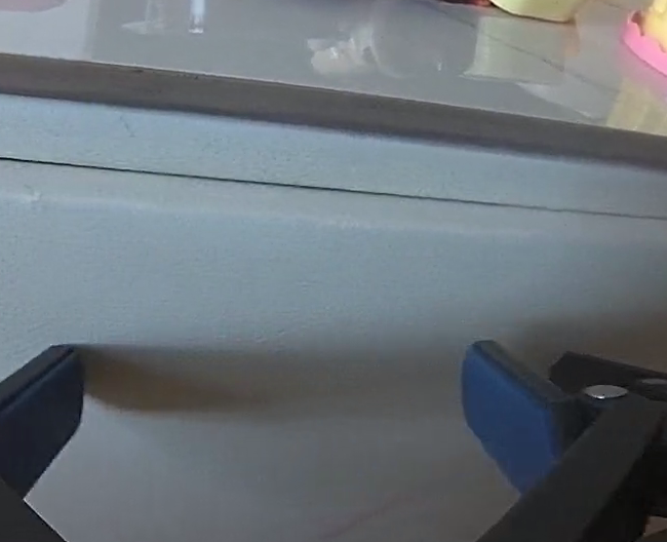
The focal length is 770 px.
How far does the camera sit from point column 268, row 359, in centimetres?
Around 17.1 centimetres.
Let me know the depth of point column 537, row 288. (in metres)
Around 0.184 metres.
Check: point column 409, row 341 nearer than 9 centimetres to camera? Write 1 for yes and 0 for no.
0
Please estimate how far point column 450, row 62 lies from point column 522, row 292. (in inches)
Around 2.3 inches.
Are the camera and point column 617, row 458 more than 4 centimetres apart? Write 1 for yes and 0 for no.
1
